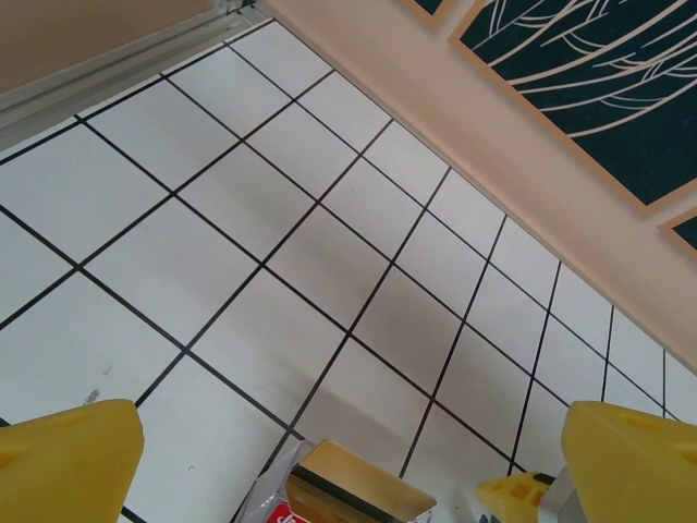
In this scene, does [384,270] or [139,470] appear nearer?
[139,470]

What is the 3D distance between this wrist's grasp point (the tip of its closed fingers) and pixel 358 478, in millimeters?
203

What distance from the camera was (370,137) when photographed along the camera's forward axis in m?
0.53

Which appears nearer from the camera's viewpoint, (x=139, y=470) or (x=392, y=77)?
(x=139, y=470)

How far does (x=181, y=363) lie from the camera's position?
0.32 metres

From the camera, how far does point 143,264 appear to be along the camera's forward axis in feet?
1.10

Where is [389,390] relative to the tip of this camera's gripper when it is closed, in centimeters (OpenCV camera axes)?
(3.7, 7.8, 28.8)

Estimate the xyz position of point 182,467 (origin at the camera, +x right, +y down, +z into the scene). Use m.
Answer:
(-0.110, 0.137, 0.287)

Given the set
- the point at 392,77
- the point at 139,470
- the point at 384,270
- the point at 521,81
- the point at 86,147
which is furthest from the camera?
the point at 392,77

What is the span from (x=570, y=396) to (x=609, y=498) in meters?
0.46

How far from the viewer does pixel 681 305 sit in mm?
586

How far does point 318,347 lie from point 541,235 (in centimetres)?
38.7

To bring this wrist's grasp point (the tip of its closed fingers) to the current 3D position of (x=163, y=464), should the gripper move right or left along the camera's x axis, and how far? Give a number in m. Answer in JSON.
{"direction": "left", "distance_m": 0.122}

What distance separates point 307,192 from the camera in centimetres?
44.5

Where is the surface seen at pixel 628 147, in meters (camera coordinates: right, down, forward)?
(0.327, -0.135, 0.494)

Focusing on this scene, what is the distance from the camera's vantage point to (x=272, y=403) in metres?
0.33

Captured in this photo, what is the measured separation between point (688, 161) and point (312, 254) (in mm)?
432

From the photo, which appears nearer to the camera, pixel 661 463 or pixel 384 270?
pixel 661 463

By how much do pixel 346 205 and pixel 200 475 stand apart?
0.28m

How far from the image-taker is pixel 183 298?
0.34 meters

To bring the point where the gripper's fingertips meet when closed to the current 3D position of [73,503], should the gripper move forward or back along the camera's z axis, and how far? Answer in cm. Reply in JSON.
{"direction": "back", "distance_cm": 2.0}

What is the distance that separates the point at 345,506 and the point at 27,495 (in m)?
0.24

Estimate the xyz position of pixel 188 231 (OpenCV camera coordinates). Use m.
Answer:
(-0.134, -0.028, 0.367)

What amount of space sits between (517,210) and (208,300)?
1.440ft

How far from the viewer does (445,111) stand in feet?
1.86

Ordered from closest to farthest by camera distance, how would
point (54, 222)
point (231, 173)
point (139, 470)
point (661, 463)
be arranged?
point (661, 463) → point (139, 470) → point (54, 222) → point (231, 173)

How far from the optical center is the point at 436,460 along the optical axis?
371mm
